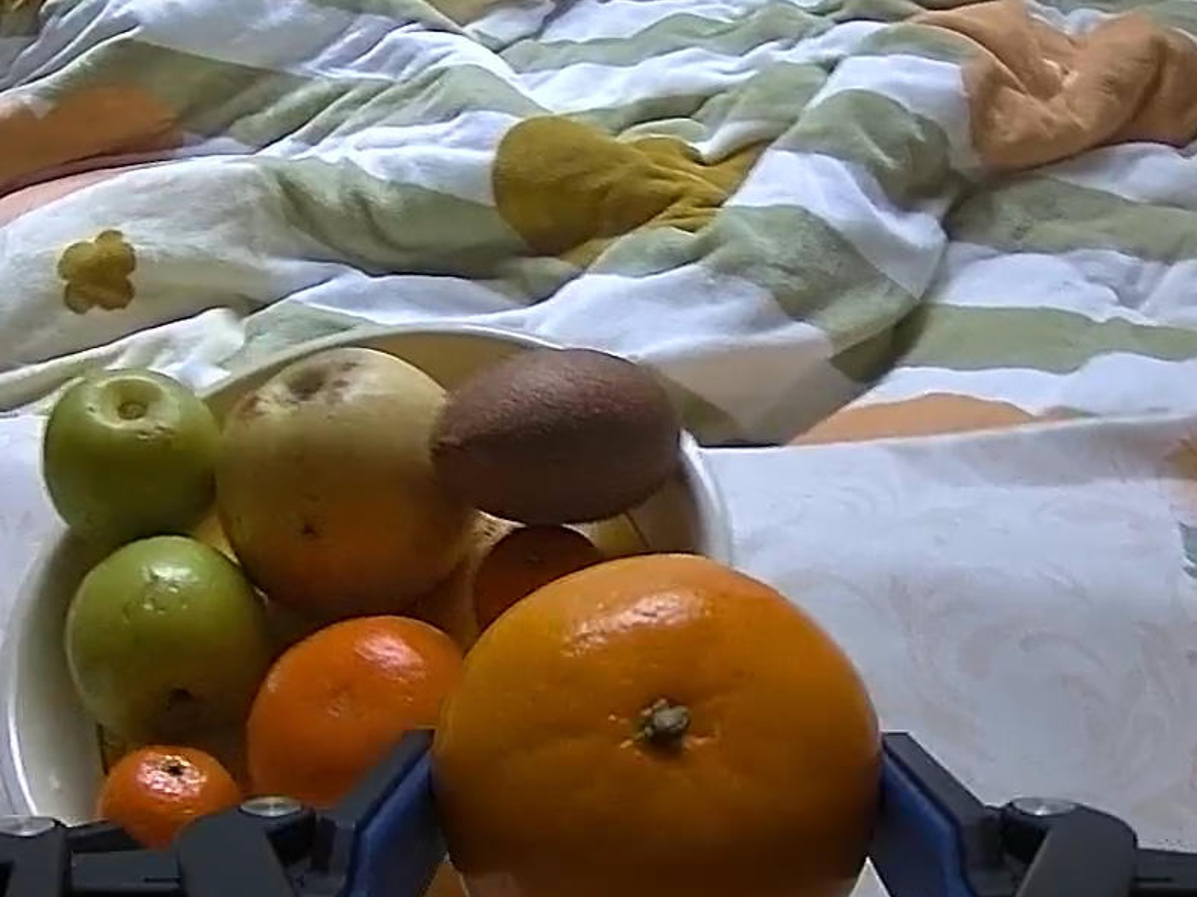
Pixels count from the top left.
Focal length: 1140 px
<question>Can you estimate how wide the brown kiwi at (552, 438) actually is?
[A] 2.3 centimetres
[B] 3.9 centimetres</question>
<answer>B</answer>
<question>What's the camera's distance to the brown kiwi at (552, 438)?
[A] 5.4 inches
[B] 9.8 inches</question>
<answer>B</answer>
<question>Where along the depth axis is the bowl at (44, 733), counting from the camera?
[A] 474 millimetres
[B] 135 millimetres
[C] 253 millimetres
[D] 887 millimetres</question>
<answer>C</answer>
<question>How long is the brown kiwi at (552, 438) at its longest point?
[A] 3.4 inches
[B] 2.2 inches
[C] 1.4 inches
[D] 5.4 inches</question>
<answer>B</answer>
